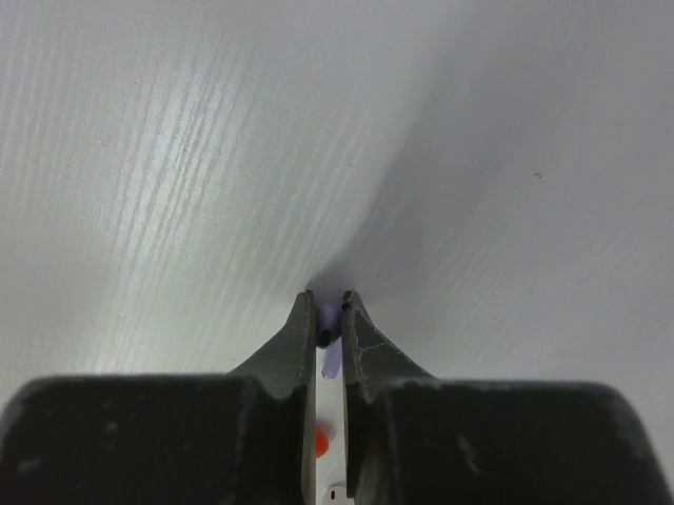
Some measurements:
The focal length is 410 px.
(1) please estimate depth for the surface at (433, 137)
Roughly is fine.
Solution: About 13 cm.
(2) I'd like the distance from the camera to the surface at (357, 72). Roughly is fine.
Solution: Estimated at 12 cm.
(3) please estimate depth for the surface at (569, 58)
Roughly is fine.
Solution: Somewhere near 12 cm.
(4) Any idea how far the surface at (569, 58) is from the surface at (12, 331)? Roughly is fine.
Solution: Somewhere around 22 cm.
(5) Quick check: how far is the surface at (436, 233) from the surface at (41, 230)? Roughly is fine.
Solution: Roughly 14 cm in a straight line.
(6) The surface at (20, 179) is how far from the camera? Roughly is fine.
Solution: About 14 cm.
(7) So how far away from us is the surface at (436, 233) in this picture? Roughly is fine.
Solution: 14 cm, roughly.
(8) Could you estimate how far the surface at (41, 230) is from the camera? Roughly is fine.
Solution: The depth is 14 cm.
